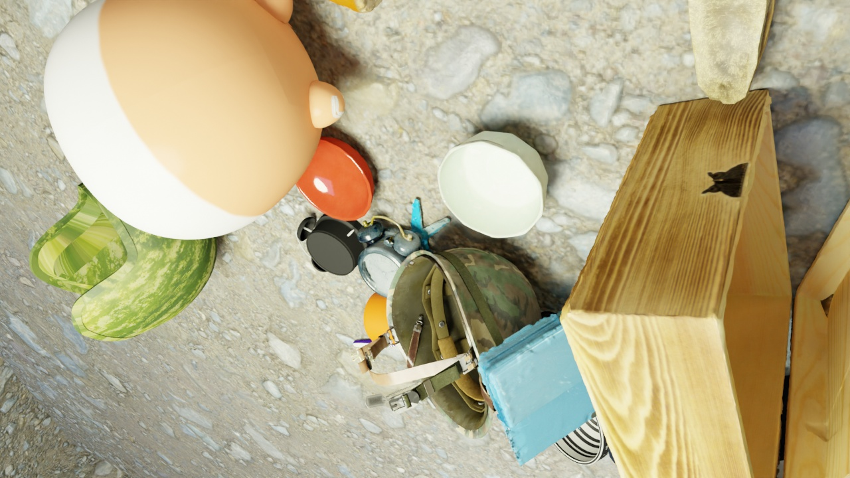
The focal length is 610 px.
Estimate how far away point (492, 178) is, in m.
0.609
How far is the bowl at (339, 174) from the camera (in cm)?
77.3
